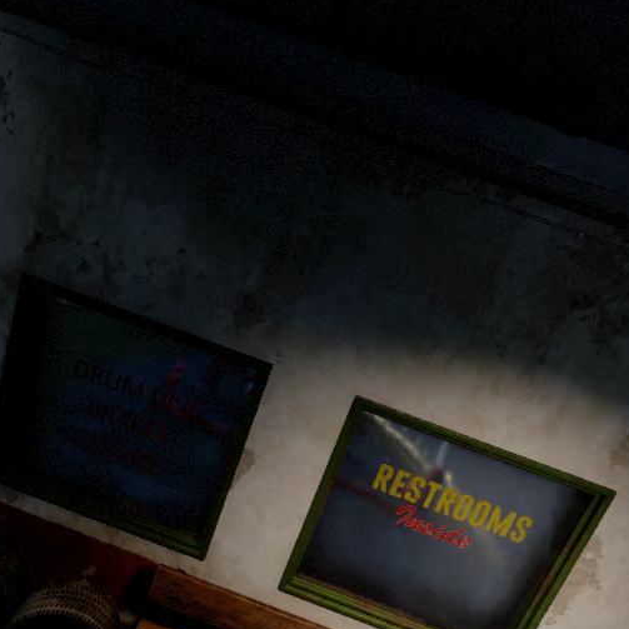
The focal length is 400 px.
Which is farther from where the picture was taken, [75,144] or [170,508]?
[170,508]

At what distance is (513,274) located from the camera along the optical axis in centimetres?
237

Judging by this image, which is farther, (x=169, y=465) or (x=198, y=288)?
(x=169, y=465)

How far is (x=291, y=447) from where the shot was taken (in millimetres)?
2678

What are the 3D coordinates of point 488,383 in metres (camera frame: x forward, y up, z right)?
(2.50, -0.42, 1.07)

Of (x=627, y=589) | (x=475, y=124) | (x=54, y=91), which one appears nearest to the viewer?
(x=475, y=124)

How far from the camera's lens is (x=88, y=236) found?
2.51 metres

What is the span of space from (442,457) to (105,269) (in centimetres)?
251

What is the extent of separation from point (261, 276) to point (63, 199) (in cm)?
134

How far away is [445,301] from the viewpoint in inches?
95.5

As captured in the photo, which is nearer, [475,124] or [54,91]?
[475,124]

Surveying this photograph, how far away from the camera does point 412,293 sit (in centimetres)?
243

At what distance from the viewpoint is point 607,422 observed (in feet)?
8.17

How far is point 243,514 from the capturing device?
2.80 m

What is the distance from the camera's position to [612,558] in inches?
105

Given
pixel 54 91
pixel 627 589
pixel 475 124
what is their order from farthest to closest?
1. pixel 627 589
2. pixel 54 91
3. pixel 475 124

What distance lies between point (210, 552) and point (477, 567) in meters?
1.88

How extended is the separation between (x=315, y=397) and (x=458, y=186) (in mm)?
1531

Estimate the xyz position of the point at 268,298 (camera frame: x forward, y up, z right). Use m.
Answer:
(2.50, 0.10, -0.29)

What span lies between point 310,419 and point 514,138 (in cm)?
198

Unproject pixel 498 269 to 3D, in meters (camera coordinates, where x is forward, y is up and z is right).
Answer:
(2.37, 0.26, 1.07)

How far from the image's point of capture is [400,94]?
6.72ft

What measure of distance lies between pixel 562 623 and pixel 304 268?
2.99 meters
